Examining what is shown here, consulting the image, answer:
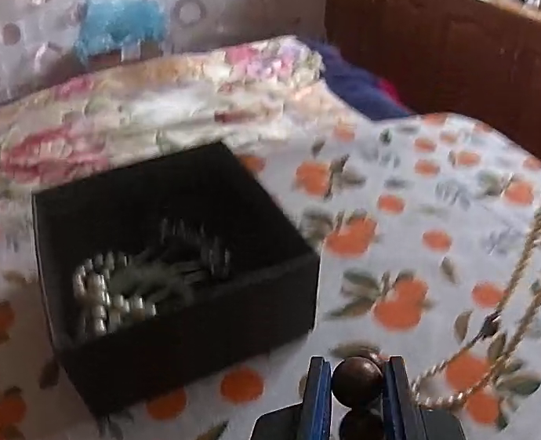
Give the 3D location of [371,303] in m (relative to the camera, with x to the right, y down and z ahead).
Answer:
(0.058, 0.049, 0.274)

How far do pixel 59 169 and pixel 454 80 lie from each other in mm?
1329

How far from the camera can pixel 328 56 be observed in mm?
1448

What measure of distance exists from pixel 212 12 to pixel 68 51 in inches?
25.42

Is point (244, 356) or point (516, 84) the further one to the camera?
point (516, 84)

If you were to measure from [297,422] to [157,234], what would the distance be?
23.0 centimetres

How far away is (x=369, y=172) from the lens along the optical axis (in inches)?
15.20

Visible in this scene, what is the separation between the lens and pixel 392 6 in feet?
5.865

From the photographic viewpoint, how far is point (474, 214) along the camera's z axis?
343mm

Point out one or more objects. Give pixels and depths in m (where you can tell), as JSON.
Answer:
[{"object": "open black box", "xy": [203, 332], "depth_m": 0.213}, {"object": "pearl strand", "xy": [99, 292]}]

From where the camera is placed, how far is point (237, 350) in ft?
0.768

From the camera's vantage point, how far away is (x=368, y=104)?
3.884 feet

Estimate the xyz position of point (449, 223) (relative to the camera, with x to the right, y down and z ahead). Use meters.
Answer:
(0.130, 0.002, 0.336)

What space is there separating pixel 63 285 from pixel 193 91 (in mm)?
1066

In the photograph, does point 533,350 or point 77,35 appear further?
point 77,35

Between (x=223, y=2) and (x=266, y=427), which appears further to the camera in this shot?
(x=223, y=2)

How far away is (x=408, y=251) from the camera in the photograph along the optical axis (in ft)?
1.020

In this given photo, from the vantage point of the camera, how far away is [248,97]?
1.216 meters
